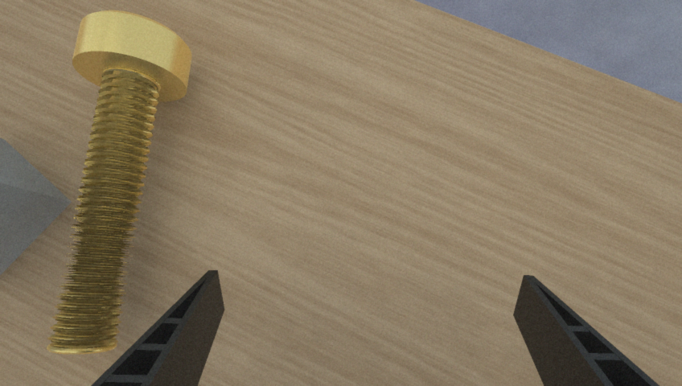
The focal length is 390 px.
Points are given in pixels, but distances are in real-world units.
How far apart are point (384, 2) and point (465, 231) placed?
0.106 m

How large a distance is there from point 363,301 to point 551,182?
3.47 inches

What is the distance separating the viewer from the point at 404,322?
145 millimetres

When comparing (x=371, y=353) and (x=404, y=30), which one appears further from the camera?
(x=404, y=30)

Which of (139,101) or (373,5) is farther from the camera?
(373,5)

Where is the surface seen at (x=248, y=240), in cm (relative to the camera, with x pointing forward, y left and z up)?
(15.2, 3.6, -1.8)

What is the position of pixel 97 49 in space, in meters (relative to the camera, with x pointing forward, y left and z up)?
(0.128, 0.080, 0.047)

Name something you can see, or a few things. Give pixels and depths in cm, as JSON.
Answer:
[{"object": "bolt", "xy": [114, 165], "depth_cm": 13.3}]

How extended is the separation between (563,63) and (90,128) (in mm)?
201

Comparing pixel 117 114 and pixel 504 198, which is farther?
pixel 504 198

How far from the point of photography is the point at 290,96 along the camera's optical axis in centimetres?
16.4

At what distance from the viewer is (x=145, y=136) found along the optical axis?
142 mm

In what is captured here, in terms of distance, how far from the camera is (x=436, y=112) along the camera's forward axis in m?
0.162

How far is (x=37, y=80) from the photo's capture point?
0.167m

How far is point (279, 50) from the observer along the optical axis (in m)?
0.169

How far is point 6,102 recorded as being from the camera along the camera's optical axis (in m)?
0.165

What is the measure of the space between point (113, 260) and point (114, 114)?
5.0 centimetres

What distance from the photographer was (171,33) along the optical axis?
140 mm
